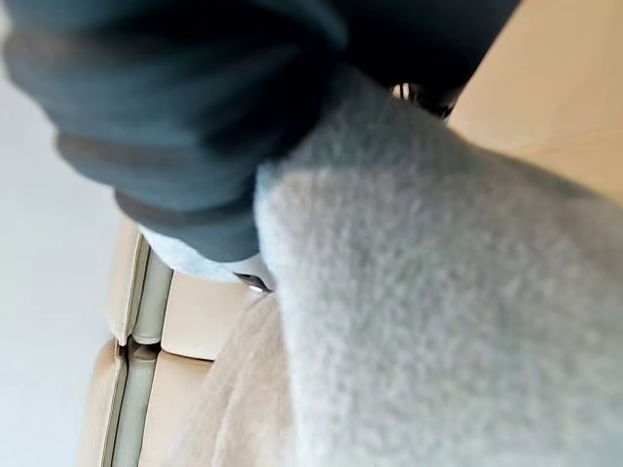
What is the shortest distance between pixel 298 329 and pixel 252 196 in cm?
3.8

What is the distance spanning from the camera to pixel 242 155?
72 mm

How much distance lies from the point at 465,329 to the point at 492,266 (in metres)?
0.016

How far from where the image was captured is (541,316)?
0.068m

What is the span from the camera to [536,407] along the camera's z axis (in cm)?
6.2

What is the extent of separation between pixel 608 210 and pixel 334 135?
0.063 meters

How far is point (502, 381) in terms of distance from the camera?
0.066 metres

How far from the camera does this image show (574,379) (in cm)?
6.1

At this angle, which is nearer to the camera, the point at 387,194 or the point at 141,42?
the point at 141,42

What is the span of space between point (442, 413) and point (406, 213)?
0.045 m

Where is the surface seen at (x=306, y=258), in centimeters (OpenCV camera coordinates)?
(0.2, 0.2, 7.9)

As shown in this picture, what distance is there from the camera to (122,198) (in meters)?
0.077

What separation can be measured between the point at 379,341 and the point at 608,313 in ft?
0.155

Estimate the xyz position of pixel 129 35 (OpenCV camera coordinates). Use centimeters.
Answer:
(-2.8, -3.5, 5.0)

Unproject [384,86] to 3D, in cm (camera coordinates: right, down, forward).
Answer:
(1.7, -3.3, 6.2)

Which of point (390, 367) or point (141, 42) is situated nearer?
point (141, 42)

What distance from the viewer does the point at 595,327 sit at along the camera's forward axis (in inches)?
2.50

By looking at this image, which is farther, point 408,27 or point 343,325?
point 343,325

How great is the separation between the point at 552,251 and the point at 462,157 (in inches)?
1.14

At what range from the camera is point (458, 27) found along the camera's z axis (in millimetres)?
52

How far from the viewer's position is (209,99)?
0.060 metres
